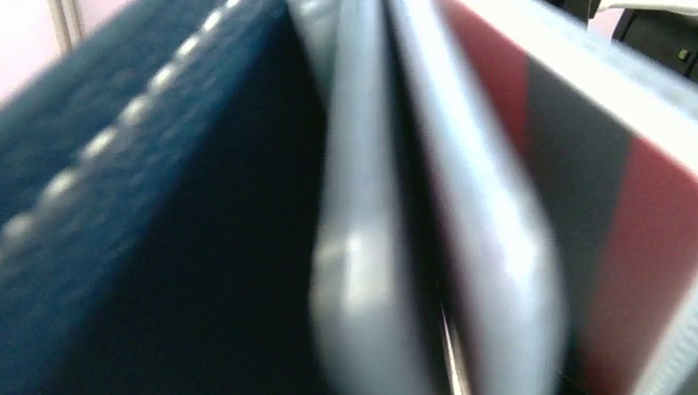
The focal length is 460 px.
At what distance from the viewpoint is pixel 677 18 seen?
1.233 feet

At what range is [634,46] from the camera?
1.349 ft

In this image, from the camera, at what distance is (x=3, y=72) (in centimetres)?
63.7

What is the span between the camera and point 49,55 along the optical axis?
2.379 feet
